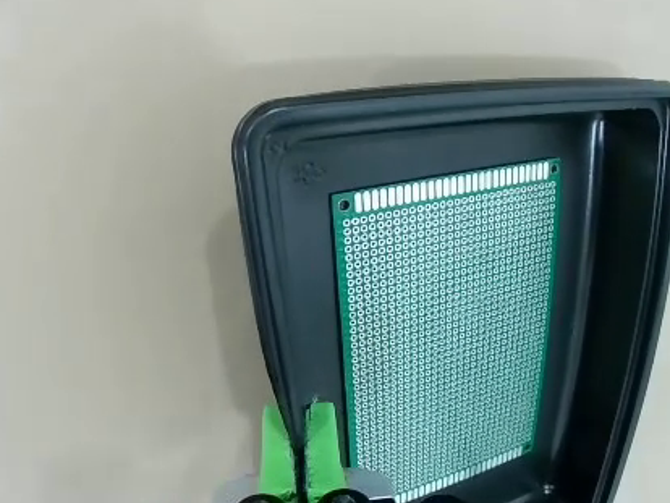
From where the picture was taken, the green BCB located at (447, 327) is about 166 millimeters away.
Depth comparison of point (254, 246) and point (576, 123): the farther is point (576, 123).
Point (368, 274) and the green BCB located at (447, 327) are 32 millimeters apart.
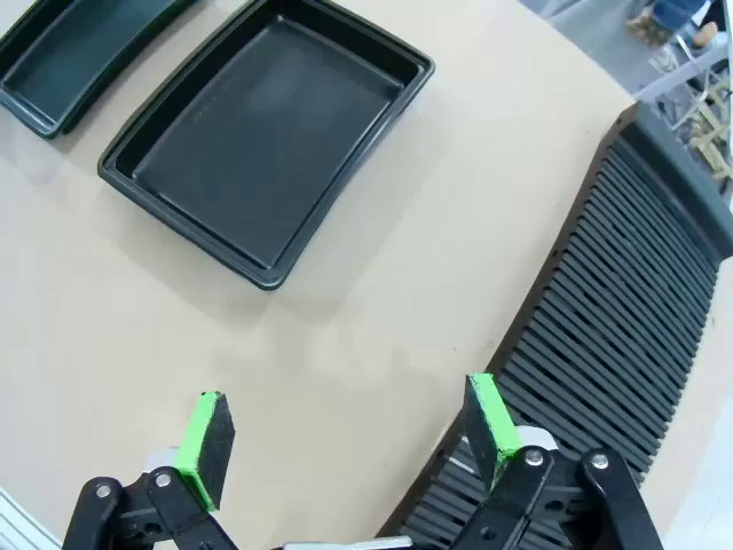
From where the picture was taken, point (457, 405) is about 258 millimeters away.
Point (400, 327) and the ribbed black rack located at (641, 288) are 199 millimeters apart.
